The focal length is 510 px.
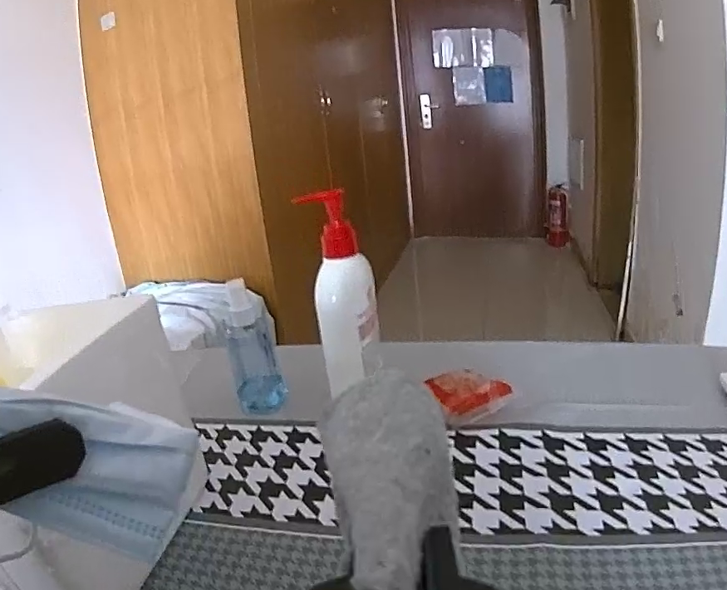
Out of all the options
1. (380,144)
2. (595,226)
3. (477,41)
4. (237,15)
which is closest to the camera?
(237,15)

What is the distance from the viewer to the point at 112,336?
288 millimetres

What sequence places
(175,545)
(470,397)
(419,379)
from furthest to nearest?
(419,379) > (470,397) > (175,545)

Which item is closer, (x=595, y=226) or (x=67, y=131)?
(x=67, y=131)

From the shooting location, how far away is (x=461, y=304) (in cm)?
264.6

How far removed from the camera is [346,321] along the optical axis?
39.3 cm

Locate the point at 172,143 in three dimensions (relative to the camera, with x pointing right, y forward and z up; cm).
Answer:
(-58.9, 146.8, 49.6)

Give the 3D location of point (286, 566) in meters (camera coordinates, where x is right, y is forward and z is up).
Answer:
(-0.053, 0.291, -0.171)

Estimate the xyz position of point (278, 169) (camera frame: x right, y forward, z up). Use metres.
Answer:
(-0.274, 1.613, 0.415)

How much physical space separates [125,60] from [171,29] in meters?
0.193

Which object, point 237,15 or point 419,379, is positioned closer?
point 419,379

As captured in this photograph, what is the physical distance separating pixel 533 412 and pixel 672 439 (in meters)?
0.126

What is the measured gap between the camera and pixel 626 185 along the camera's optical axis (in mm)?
2452

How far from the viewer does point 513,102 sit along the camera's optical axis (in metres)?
3.476

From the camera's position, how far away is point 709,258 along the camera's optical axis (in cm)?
115.2

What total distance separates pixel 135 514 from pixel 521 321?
237.5 cm

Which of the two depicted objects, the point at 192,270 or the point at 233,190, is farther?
the point at 192,270

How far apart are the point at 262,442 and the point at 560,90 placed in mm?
3685

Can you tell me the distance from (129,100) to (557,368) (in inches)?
60.15

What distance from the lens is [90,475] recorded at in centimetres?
13.8

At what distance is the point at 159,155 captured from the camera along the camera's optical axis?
149.2 cm

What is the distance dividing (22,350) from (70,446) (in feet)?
0.999

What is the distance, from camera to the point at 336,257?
1.292 feet
